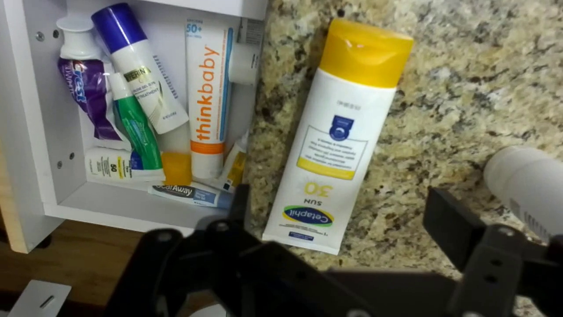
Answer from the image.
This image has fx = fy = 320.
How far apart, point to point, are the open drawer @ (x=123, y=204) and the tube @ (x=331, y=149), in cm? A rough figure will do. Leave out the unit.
28
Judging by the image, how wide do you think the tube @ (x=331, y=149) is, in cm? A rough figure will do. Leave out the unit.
5
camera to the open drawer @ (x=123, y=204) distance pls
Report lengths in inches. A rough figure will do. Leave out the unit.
14
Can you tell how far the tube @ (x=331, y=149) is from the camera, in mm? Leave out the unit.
190
